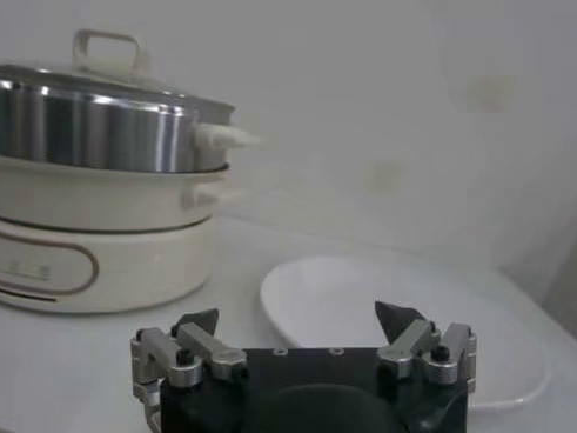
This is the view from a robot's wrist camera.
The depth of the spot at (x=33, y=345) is 33.2 cm.
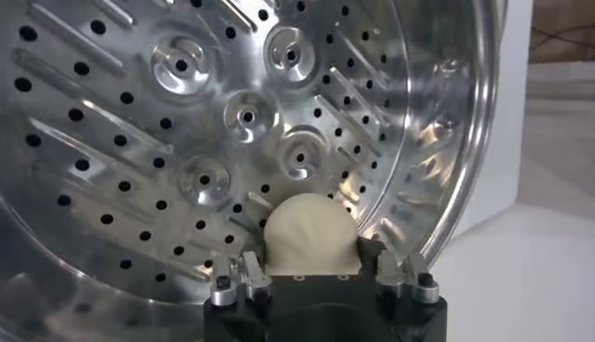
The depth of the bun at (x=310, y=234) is 23.4 cm.
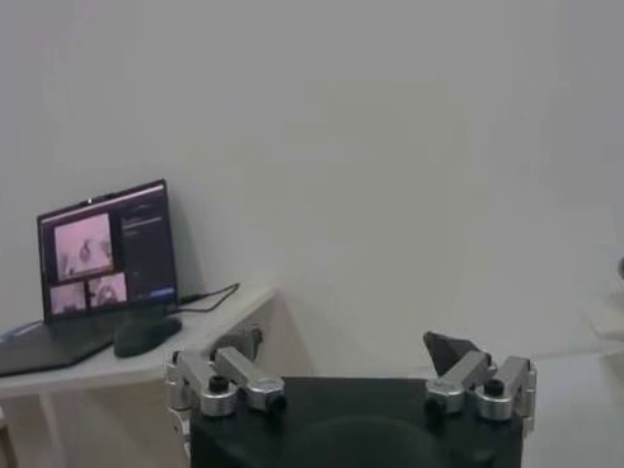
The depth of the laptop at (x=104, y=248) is 90.2 cm.
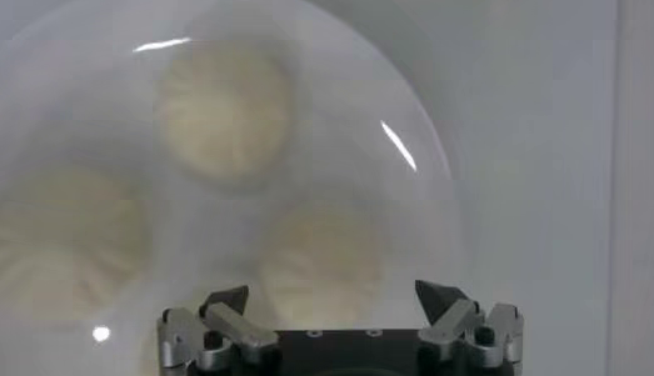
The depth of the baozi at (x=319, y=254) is 27.8 cm.
